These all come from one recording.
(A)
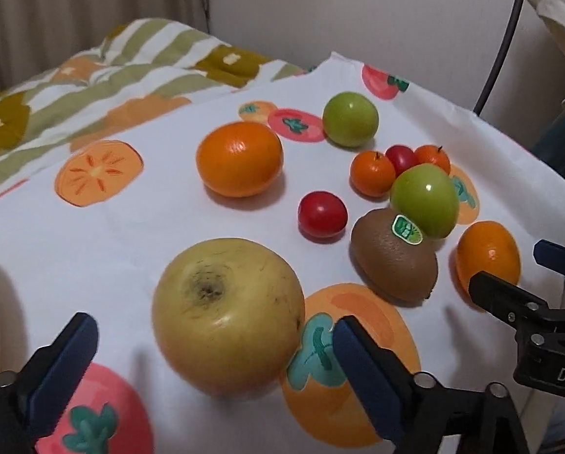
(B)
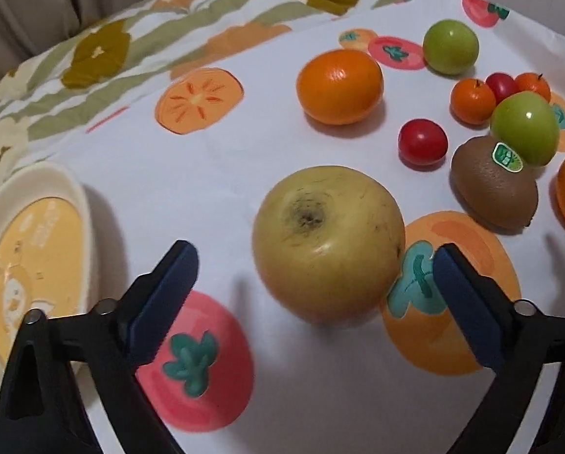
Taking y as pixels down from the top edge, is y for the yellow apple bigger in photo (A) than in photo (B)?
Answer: yes
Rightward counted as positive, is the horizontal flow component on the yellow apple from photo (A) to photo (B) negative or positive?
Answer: positive
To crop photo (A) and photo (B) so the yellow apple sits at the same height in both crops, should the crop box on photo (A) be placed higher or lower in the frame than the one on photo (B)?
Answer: lower
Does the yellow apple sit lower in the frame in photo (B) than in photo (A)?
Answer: no
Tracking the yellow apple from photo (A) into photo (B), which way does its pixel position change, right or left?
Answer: right
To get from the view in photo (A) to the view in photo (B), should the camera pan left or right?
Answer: left
